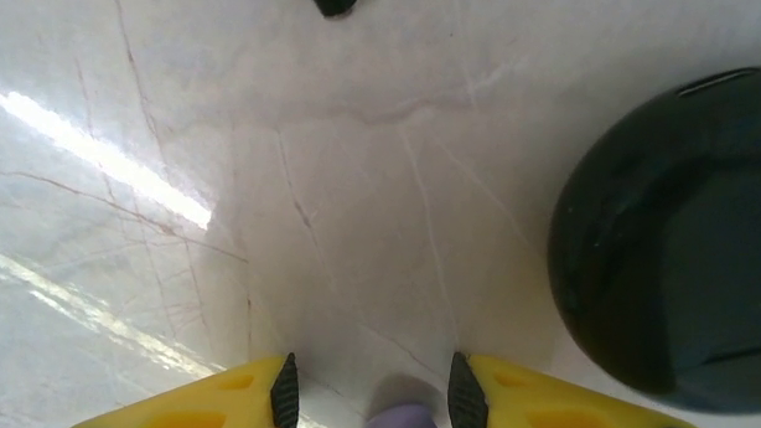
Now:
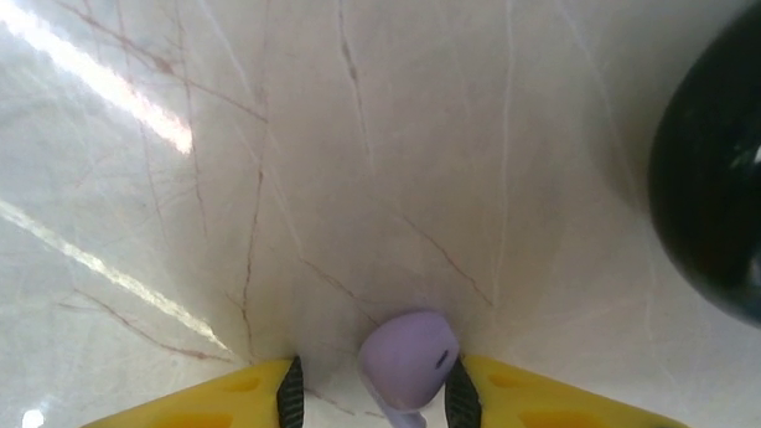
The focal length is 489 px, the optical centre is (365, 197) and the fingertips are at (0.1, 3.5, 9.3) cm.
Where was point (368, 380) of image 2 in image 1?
out of view
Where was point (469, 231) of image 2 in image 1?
[424, 333]
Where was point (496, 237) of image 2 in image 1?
[449, 336]
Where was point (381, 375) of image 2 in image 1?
out of view
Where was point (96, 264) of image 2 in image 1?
[131, 380]
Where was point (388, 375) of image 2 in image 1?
out of view
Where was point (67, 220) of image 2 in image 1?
[107, 348]
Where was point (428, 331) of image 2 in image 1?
[407, 421]
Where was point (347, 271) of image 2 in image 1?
[331, 373]
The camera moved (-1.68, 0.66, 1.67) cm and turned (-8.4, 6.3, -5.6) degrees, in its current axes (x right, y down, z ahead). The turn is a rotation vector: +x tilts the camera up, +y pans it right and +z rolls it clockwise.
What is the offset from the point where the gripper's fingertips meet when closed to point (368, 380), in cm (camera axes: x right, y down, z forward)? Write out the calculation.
Same point in image 1: out of view, so can't triangulate
Depth by eye ≈ 8.7 cm
Right of the camera = (x - centre x) × depth / focal length = (368 - 365) × 8.7 / 489 = 0.1 cm
Down from the camera = (y - centre y) × depth / focal length = (380 - 197) × 8.7 / 489 = 3.3 cm
Offset = (right, down, depth) - fingertips = (0.1, 3.3, 8.7) - (0.1, 3.5, 9.3) = (0.0, -0.2, -0.6) cm
Between the fingers? yes
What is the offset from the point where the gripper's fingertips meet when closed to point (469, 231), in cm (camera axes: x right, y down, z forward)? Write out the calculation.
Same point in image 1: (424, 333)
Lens distortion: small
Corrected for the turn = (424, 333) rotated by (8.4, -6.3, 5.6) degrees = (359, 260)
Disparity in x = 359 - 469 = -110 px
Pixels from centre = 359 - 365 = -6 px
Depth = (focal length × move right - pixels from centre × move ahead) / disparity = (489 × (-1.68) - (-6) × 1.67) / (-110) = (-821.52 - (-10.02)) / (-110) = -811.5 / (-110) = 7.4 cm
Right of the camera = (x - centre x) × depth / focal length = (469 - 365) × 7.4 / 489 = 1.6 cm
Down from the camera = (y - centre y) × depth / focal length = (231 - 197) × 7.4 / 489 = 0.5 cm
Offset = (right, down, depth) - fingertips = (1.6, 0.5, 7.4) - (0.1, 3.5, 9.3) = (1.5, -3.0, -1.9) cm
Between the fingers? no
